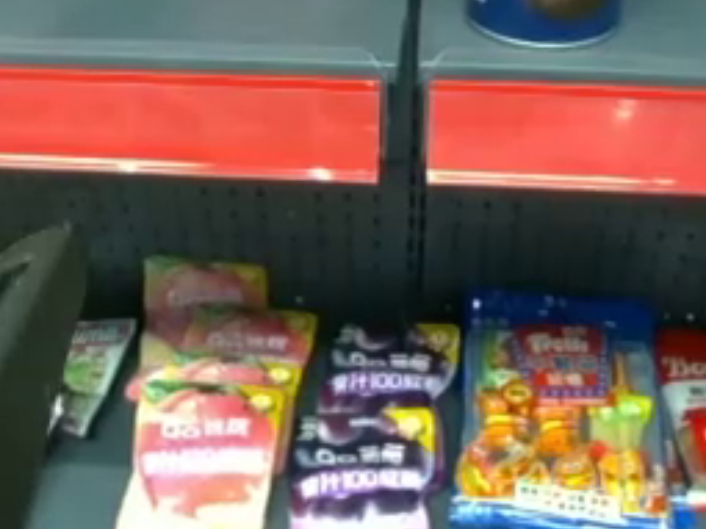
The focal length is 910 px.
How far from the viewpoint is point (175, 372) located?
2.426 ft

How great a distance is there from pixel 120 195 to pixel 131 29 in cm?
41.6

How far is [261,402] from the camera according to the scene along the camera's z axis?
2.295 ft

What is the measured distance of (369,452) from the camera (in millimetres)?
694

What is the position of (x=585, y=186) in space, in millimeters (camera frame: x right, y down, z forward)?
(92, -29, 347)

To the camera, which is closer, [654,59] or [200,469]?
[654,59]

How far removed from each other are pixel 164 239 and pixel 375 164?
19.07 inches

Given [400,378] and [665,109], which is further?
[400,378]

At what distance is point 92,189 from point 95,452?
224mm

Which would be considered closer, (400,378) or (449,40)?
(449,40)

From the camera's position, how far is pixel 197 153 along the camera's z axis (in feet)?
1.172

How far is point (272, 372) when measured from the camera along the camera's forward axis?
73.9 cm

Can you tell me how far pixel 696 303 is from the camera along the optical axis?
80.2cm

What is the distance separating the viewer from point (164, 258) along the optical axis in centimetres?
82.0

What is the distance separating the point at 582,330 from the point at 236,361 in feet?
0.966

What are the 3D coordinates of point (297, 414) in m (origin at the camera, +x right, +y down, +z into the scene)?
(-0.043, 0.126, 0.737)

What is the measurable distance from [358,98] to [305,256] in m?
0.461

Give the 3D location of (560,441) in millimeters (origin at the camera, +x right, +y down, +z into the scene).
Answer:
(161, 137, 673)

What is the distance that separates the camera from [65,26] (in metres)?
0.384

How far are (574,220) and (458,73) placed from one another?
0.440 m

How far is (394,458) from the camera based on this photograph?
0.688m
